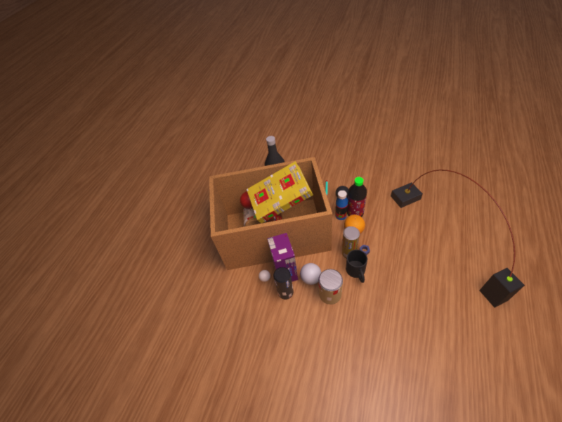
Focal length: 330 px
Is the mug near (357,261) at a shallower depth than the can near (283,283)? No.
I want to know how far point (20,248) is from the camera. 135.6cm.
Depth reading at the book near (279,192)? 110.2cm.
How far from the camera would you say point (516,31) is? 196.4cm.
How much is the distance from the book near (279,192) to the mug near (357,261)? 36.4cm.
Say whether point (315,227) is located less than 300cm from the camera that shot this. Yes.
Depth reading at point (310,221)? 104.2cm.
